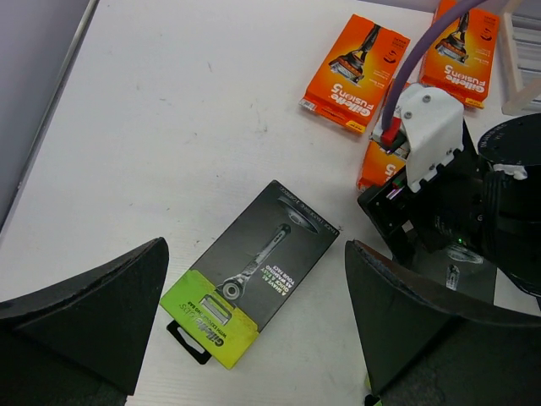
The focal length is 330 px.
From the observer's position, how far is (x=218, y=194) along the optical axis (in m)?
0.427

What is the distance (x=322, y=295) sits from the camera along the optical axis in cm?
39.5

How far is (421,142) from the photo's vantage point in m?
0.244

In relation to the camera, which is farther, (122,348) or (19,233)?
(19,233)

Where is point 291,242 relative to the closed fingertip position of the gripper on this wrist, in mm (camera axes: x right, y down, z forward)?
(29, 21, 207)

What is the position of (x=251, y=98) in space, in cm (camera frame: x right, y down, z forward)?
(-2.5, -15.6, 47.9)

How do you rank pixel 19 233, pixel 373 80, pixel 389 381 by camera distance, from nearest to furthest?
pixel 389 381
pixel 19 233
pixel 373 80

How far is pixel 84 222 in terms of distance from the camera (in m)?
0.401

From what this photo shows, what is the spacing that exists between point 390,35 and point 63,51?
500 mm

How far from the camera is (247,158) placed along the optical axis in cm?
44.6

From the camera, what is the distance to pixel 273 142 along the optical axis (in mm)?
458

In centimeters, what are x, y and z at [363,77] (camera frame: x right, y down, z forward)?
(13.6, -18.6, 47.6)

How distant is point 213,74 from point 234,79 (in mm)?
32

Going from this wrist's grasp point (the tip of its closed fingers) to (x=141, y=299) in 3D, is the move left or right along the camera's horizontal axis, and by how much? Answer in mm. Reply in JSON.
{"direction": "left", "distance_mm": 40}

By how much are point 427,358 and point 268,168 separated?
0.382 m

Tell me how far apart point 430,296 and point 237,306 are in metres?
0.270

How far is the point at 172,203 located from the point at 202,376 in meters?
0.204

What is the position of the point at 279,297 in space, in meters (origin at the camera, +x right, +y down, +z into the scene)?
(0.011, 0.092, 0.337)

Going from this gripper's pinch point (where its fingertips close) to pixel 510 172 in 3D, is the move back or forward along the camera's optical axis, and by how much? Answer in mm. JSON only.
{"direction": "forward", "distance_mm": 34}

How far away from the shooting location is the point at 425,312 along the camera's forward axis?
7.4cm

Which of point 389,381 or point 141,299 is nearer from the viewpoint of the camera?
point 389,381

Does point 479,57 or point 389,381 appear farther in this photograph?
point 479,57

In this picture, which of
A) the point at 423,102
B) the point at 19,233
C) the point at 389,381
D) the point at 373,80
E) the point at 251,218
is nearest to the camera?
the point at 389,381

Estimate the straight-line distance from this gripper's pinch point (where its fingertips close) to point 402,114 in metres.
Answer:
0.170

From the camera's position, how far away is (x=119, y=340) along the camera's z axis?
10.1cm

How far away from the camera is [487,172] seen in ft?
0.663

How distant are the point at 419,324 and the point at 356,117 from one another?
16.32 inches
